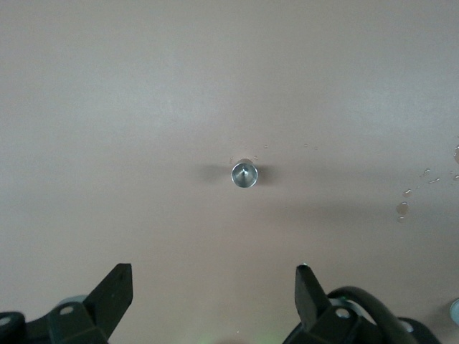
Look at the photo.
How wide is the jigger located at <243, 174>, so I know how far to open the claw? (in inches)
roughly 2.3in
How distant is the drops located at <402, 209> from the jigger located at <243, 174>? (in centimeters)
Looks like 37.2cm.
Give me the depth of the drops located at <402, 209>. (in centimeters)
62.8cm or so.
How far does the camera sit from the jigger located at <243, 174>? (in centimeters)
About 62.1cm from the camera.
